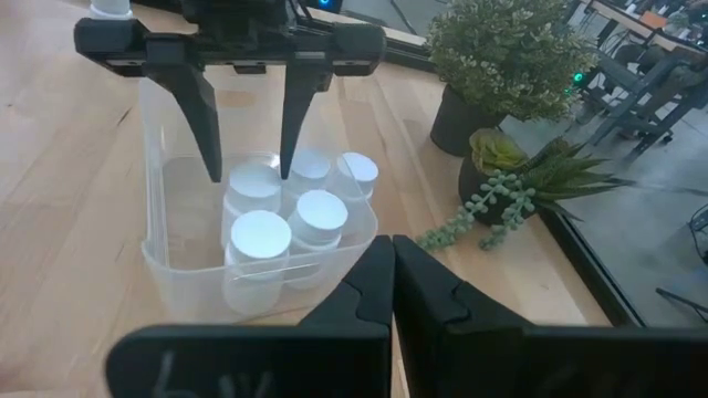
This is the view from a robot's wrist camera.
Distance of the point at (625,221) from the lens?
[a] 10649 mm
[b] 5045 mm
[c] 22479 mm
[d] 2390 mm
d
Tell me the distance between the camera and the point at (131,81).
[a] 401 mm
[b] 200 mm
a
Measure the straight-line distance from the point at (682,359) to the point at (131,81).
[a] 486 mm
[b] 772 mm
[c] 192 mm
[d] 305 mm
a
